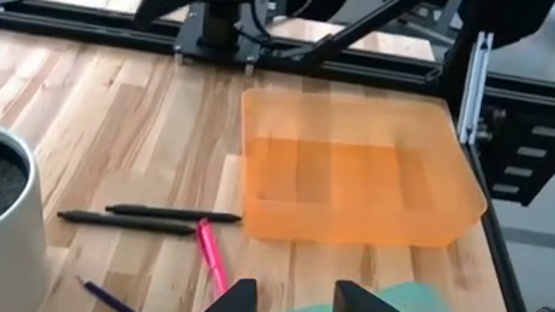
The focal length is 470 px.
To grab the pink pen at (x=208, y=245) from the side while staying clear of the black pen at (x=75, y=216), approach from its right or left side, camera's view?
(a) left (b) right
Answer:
(b) right
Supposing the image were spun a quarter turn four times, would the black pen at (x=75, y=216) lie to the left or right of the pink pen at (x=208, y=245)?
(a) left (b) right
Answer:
(a) left
